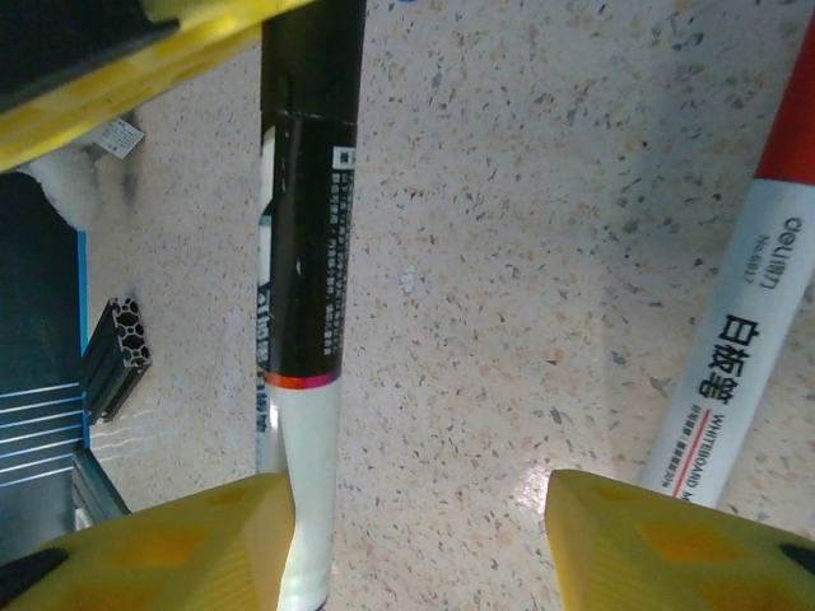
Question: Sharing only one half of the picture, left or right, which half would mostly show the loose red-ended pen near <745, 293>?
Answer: Right

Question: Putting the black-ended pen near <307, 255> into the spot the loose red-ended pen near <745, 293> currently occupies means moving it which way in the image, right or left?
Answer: Right

